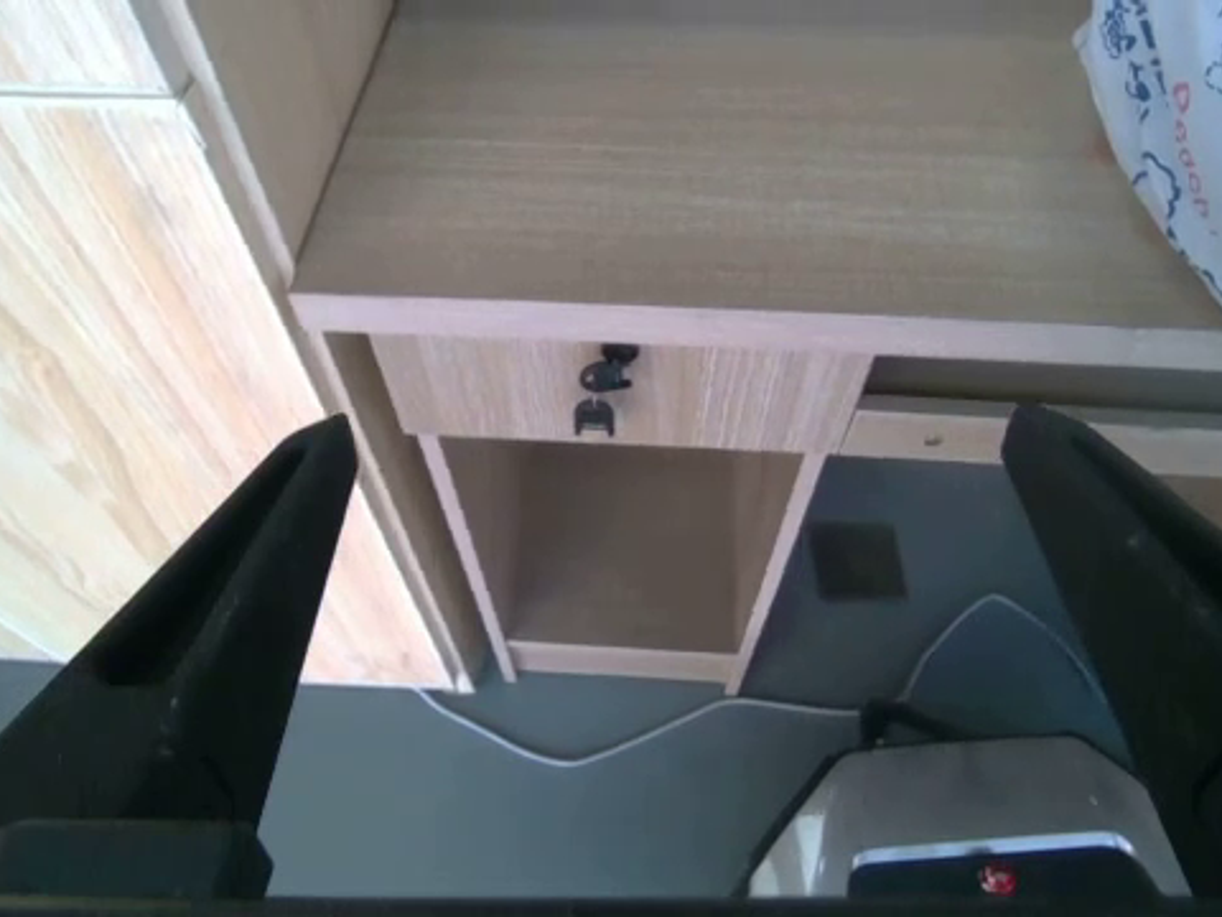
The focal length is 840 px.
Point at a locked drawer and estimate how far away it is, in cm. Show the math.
Location: (709, 396)
Edge pixels: (388, 383), (854, 404)
Size in the image = sqrt((854 - 388)^2 + (404 - 383)^2) = 466 px
Real size: about 28.5 cm
Distance from the camera = focal length * real size / size in the image = 840 * 28.5 / 466 = 51.4 cm
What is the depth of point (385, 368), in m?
0.502
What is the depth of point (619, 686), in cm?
104.3
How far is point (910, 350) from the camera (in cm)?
44.0
